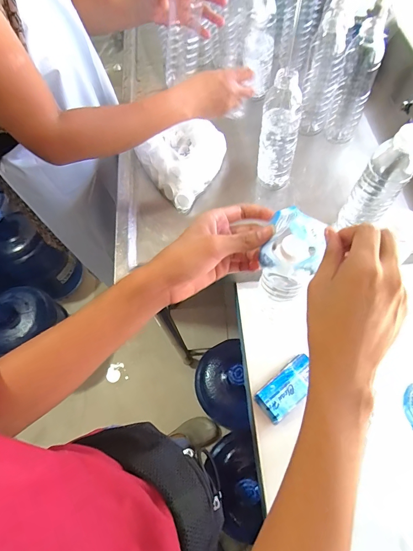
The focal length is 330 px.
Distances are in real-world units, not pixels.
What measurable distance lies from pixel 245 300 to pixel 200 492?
0.961 feet

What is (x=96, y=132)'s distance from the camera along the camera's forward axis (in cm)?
52.5

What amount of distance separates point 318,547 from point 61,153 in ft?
1.915

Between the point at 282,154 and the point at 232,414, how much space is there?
2.290 feet

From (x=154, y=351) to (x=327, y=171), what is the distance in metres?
0.963

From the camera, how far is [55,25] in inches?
21.63

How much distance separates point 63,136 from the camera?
0.515m

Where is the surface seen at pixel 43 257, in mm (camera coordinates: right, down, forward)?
(-622, -70, 1245)

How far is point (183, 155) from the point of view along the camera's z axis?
0.609 meters

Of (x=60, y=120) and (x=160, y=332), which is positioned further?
(x=160, y=332)

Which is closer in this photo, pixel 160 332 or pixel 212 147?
pixel 212 147

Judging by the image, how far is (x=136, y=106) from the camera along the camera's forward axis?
1.698 feet

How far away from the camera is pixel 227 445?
89.7 centimetres

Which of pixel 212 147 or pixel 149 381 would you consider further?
pixel 149 381

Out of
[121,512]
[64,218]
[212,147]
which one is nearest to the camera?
[121,512]

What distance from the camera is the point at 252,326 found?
1.844ft

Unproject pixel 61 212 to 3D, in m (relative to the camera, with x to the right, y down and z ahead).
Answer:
(-0.344, -0.150, 0.773)

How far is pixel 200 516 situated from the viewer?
1.253 ft

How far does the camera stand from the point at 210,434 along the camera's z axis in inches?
46.53

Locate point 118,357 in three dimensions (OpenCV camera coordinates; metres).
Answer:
(-0.359, 0.336, 1.341)

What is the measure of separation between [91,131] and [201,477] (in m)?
0.526

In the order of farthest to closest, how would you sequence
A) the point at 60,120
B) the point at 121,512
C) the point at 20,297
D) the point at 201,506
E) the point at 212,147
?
1. the point at 20,297
2. the point at 212,147
3. the point at 60,120
4. the point at 201,506
5. the point at 121,512

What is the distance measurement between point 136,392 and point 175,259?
1147 millimetres
